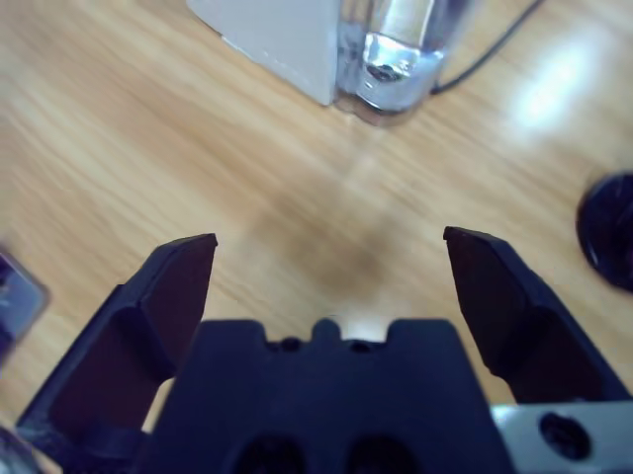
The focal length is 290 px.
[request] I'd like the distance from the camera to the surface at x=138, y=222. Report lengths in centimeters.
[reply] That's 24.7 cm.
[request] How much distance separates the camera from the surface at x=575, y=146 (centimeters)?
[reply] Roughly 25.6 cm.
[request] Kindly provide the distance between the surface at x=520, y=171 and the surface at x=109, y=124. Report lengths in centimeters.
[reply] About 36.6 cm apart.
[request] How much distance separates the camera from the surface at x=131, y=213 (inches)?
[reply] The surface at x=131, y=213 sits about 9.8 in away.
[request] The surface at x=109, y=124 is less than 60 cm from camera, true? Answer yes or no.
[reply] yes
